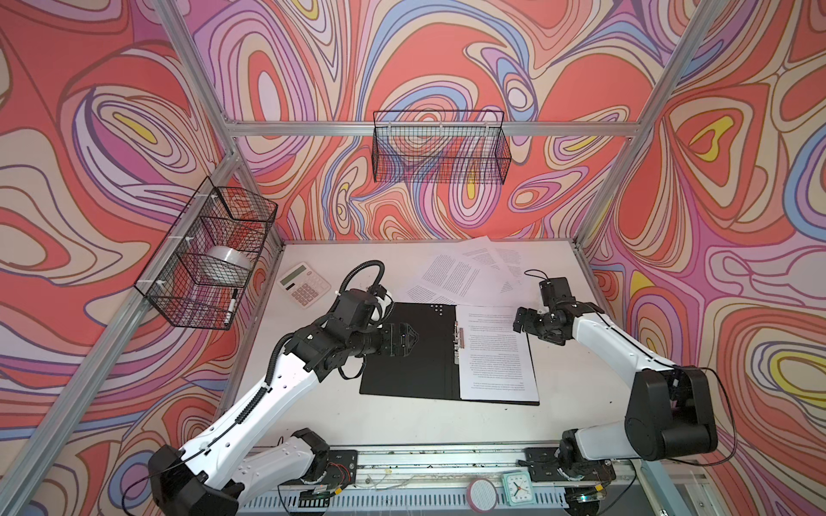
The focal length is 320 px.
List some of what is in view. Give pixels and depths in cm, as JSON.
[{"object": "metal folder clip mechanism", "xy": [458, 331], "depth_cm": 97.3}, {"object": "white tape roll", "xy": [228, 257], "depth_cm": 75.2}, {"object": "pink desk calculator", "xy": [302, 282], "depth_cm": 107.1}, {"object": "small teal alarm clock", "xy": [518, 487], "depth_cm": 70.5}, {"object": "round pink white disc", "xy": [482, 494], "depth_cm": 67.9}]
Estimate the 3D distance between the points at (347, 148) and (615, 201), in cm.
91.2
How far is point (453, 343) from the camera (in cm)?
95.2
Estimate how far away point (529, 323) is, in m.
0.823
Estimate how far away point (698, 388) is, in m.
0.442
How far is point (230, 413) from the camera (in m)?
0.428
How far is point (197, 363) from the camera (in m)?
0.811
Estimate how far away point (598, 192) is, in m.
1.121
